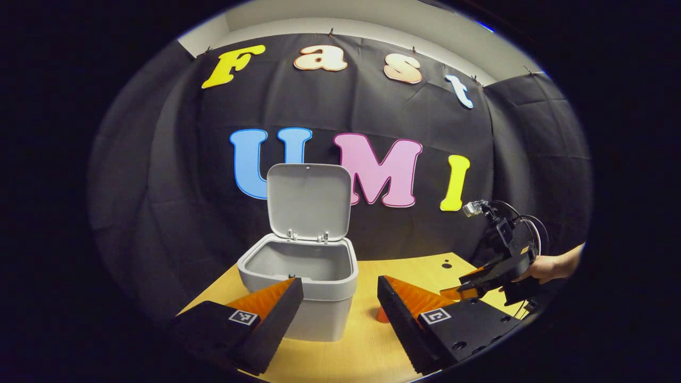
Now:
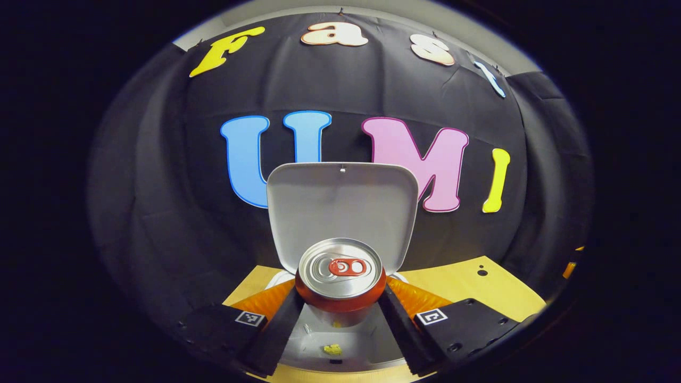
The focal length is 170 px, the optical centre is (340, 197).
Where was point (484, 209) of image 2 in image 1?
[442, 208]
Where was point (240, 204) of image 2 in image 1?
[240, 195]
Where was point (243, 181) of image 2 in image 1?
[246, 180]
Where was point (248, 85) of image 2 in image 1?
[251, 103]
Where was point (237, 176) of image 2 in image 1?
[241, 175]
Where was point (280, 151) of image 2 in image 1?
[274, 157]
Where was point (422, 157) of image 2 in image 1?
[379, 163]
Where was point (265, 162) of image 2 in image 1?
[263, 166]
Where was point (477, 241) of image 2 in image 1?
[439, 236]
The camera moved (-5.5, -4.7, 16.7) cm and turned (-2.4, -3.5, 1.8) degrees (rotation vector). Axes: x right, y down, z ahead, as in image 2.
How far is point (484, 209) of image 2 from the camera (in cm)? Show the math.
Match in image 1: (442, 208)
Lens distortion: too large to triangulate
Estimated depth ≈ 51.1 cm
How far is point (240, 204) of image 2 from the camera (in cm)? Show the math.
Match in image 1: (240, 195)
Lens distortion: too large to triangulate
Estimated depth ≈ 48.6 cm
